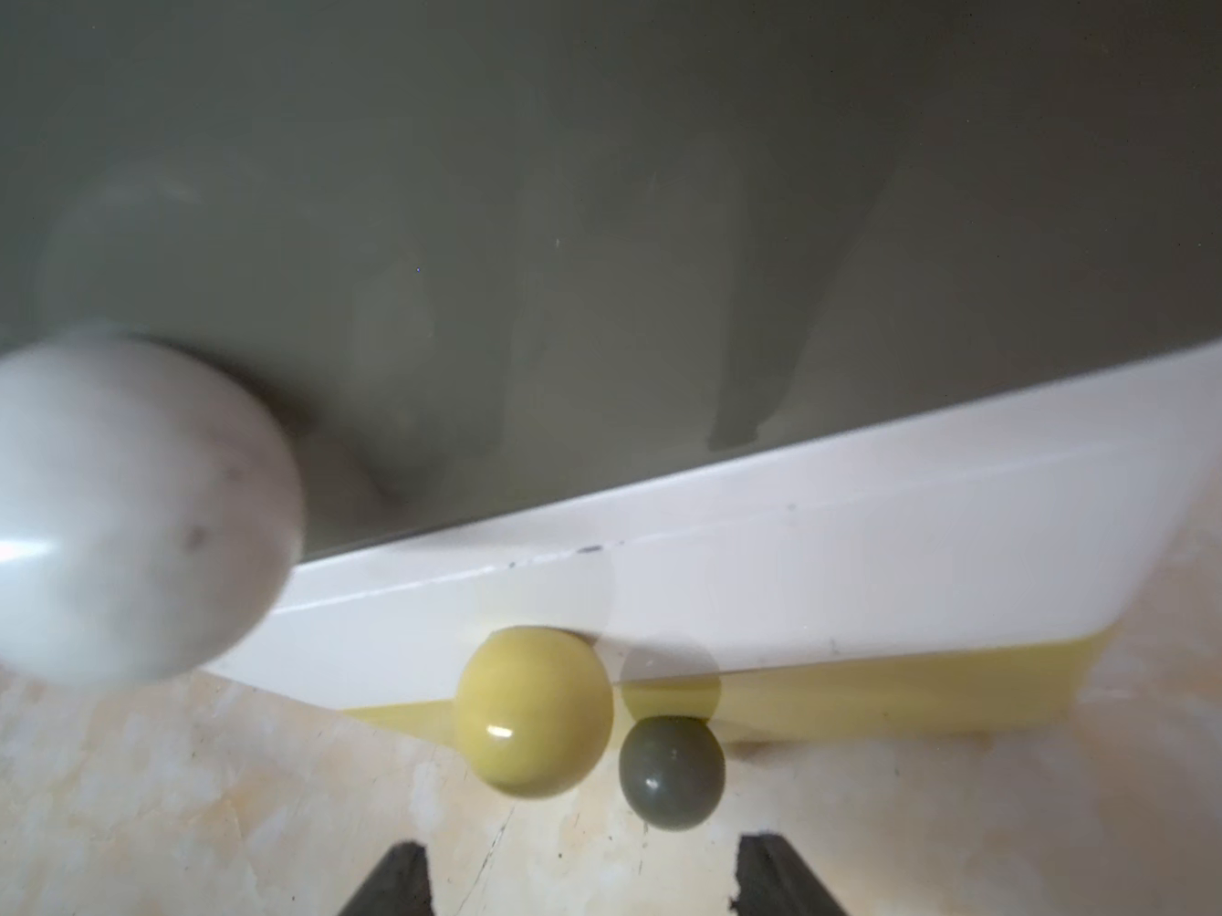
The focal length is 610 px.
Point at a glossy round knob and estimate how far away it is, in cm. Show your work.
Pixel: (101, 504)
Edges: (99, 339), (99, 683)
Size in pixels = 683 − 339 = 344 px
Physical size ≈ 2.6 cm
Distance from the camera = focal length × physical size ÷ size in pixels = 610 × 2.6 ÷ 344 = 4.6 cm
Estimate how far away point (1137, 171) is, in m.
0.037
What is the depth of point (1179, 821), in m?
0.143
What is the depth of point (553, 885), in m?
0.205
